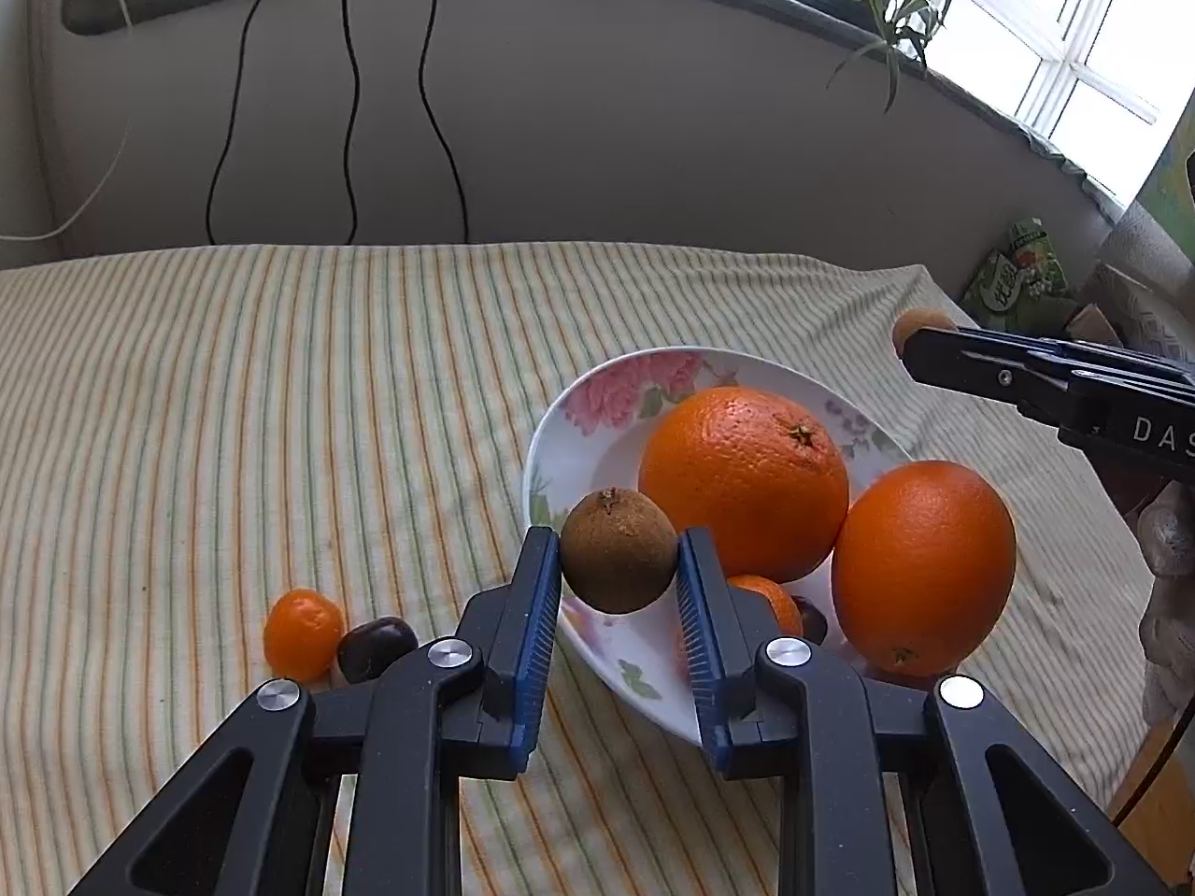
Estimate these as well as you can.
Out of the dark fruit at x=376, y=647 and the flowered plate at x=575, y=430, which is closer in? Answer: the dark fruit
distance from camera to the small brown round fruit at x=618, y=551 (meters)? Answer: 0.110 meters
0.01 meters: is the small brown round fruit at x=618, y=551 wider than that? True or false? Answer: true
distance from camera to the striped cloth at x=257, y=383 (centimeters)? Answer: 21.3 centimeters
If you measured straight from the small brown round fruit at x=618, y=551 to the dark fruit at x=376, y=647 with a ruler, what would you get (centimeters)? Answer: 8.3 centimeters
